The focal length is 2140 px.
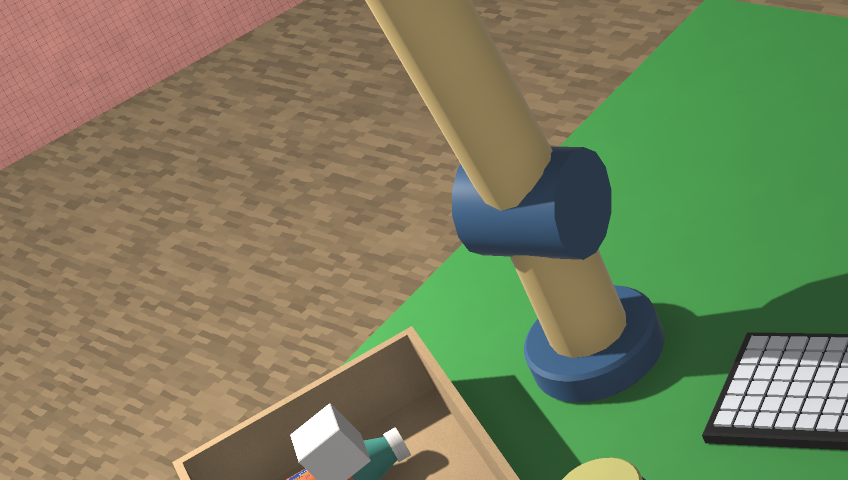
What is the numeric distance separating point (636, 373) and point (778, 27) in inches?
21.60

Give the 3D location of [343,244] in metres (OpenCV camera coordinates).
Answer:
(-0.152, 0.009, 4.046)

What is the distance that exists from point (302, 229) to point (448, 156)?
31.6 cm

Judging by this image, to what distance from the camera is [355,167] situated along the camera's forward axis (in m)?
4.24

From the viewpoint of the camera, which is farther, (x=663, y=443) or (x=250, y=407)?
(x=250, y=407)

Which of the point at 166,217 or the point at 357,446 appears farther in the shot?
the point at 166,217

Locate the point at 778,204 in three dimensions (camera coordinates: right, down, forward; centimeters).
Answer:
(34.7, -3.5, 209.7)

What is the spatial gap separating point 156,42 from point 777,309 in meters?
2.99

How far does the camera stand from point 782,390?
186.6cm

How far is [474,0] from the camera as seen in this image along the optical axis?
15.010 ft

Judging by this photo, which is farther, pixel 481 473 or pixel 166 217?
pixel 166 217

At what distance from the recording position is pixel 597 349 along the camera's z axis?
1.97 metres

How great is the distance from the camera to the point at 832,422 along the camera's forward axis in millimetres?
1813

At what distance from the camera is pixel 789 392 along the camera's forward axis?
73.27 inches

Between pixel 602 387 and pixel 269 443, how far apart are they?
0.32m

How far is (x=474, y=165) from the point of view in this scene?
6.034 ft

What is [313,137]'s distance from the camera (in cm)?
438.7
